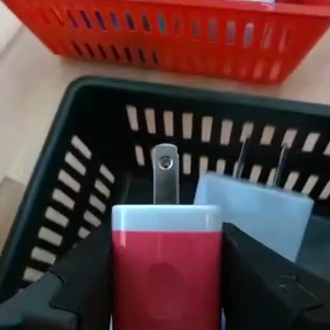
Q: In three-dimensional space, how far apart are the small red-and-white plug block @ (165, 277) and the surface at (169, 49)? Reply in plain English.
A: A string stretched from the small red-and-white plug block @ (165, 277) to the surface at (169, 49) would measure 0.117 m.
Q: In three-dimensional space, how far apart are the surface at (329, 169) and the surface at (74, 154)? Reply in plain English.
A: A string stretched from the surface at (329, 169) to the surface at (74, 154) would measure 0.088 m.
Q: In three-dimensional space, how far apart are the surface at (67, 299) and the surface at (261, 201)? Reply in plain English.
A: A string stretched from the surface at (67, 299) to the surface at (261, 201) would measure 0.078 m.
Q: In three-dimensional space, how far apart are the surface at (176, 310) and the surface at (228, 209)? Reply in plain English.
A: A string stretched from the surface at (176, 310) to the surface at (228, 209) would measure 0.046 m.
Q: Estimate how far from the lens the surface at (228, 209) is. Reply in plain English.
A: The surface at (228, 209) appears at a camera distance of 0.120 m.
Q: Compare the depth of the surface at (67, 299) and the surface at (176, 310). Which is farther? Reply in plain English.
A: Ranking the surface at (67, 299) and the surface at (176, 310) by depth, the farther comes out as the surface at (176, 310).
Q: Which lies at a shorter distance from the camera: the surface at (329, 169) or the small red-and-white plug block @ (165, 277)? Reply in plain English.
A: The nearer to the camera, of the surface at (329, 169) and the small red-and-white plug block @ (165, 277), is the small red-and-white plug block @ (165, 277).
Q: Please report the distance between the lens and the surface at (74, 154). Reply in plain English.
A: The surface at (74, 154) appears at a camera distance of 0.121 m.
